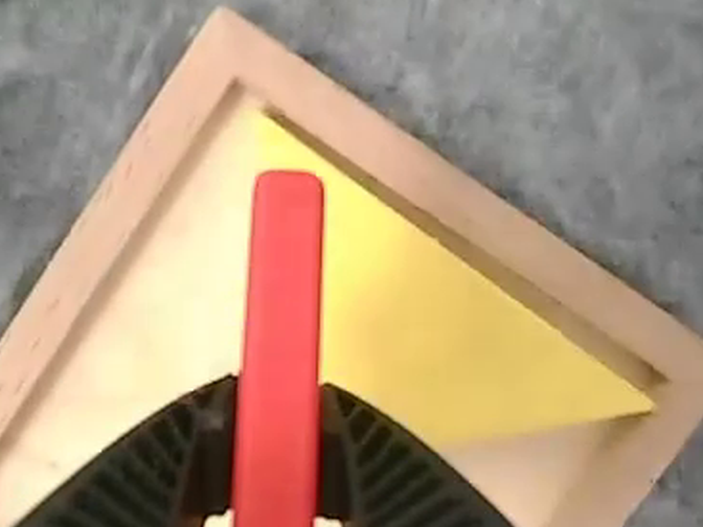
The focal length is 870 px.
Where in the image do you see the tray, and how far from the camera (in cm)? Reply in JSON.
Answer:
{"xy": [135, 200], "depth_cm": 16.1}

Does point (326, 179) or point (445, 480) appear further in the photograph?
point (326, 179)

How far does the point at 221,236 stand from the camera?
167 millimetres

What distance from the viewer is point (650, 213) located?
0.576 feet

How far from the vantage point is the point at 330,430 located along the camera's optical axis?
11.8 centimetres

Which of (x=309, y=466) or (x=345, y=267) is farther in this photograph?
(x=345, y=267)

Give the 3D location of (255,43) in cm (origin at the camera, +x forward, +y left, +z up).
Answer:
(15.9, 1.8, 4.0)

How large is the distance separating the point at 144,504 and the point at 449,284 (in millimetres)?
83

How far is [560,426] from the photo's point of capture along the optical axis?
176mm

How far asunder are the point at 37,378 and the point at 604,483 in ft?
0.371

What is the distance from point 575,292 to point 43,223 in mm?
103

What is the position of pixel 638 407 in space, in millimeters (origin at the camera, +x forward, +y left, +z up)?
(172, -55, -28)

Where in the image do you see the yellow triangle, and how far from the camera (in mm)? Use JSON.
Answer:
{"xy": [451, 328], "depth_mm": 167}

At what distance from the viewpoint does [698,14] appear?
0.171 m

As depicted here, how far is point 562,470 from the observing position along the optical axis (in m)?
0.177

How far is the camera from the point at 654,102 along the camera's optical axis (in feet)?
0.566

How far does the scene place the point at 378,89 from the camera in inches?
6.57
